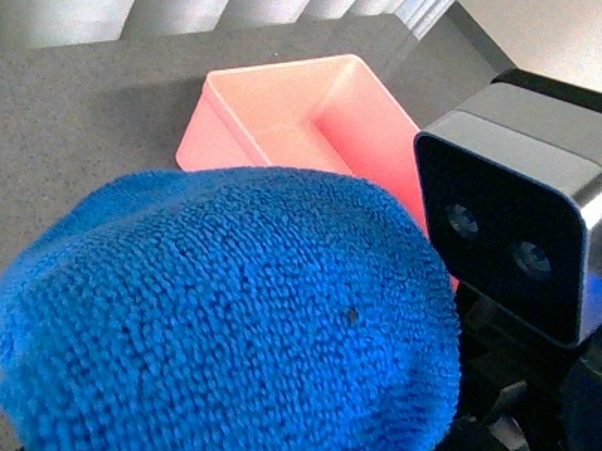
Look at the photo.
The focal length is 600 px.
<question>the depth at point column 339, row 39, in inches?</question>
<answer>37.7</answer>
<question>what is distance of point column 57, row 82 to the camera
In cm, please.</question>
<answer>56.4</answer>
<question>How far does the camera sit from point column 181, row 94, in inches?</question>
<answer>25.7</answer>
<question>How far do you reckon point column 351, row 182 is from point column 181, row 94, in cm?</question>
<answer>57.7</answer>
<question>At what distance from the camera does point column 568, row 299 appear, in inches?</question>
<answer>4.6</answer>
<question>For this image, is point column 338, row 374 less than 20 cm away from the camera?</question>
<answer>yep</answer>
